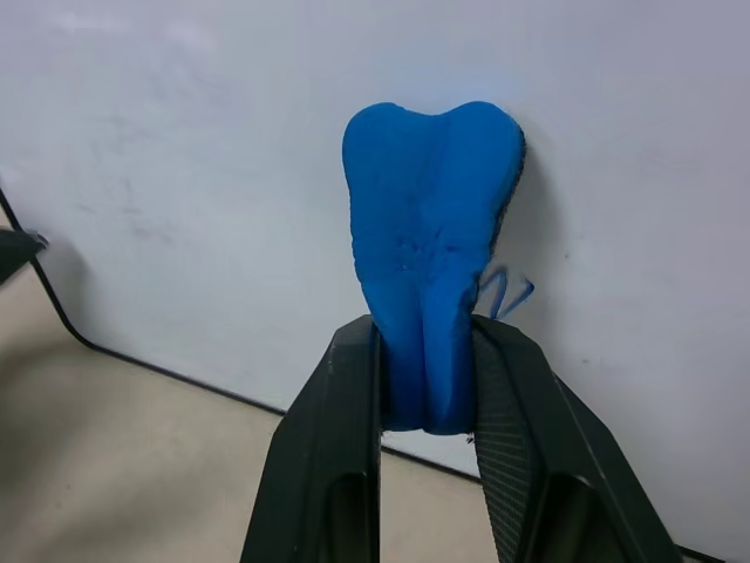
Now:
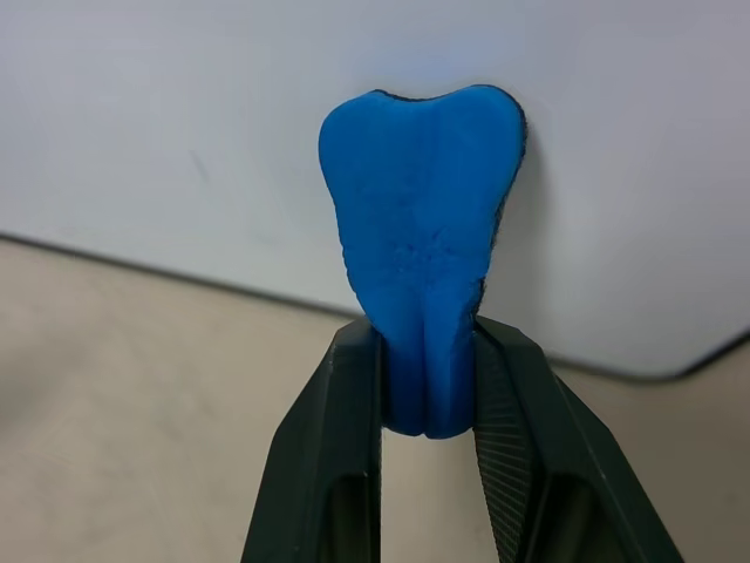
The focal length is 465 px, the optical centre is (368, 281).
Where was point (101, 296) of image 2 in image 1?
[249, 433]
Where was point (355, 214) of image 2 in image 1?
moved
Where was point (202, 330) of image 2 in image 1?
hidden
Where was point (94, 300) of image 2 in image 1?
[244, 437]
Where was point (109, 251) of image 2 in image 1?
[261, 397]
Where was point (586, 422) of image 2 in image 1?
on the gripper
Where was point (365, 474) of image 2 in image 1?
on the gripper
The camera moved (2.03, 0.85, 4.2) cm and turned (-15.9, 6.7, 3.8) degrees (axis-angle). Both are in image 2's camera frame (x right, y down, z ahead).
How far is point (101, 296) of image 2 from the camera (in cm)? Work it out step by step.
Match in image 1: (249, 433)
Lens distortion: small
Without the rotation = (249, 433) rotated by (15.9, -6.7, -3.8) degrees = (203, 311)
Parallax in x = 203 − 101 = 102 px
Pixels from centre = 203 − 368 = -165 px
Depth = (focal length × move right − pixels from centre × move ahead) / parallax = (465 × 2.03 − (-165) × 4.2) / 102 = (943.95 − (-693)) / 102 = 1636.95 / 102 = 16.0 cm
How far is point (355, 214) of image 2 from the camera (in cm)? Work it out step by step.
Match in image 1: it moved, so can't triangulate
Estimated depth ≈ 9.0 cm
